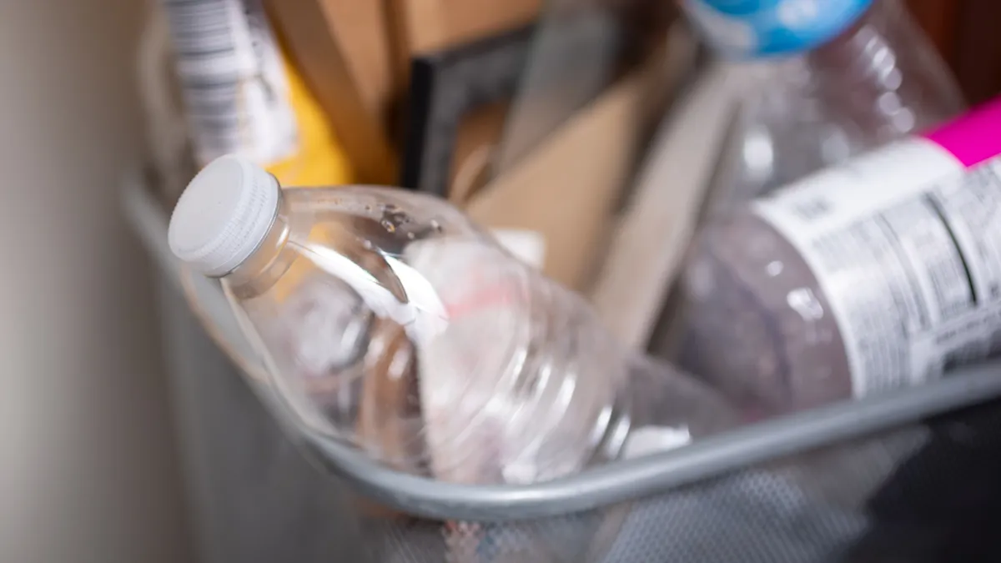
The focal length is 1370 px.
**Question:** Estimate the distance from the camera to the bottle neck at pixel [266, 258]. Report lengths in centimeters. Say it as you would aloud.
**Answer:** Thirty-five centimetres.

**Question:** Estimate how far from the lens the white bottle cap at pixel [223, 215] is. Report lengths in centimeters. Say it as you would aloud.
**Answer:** Thirty-three centimetres.

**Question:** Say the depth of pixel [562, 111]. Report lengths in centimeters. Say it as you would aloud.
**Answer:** Fifty-two centimetres.

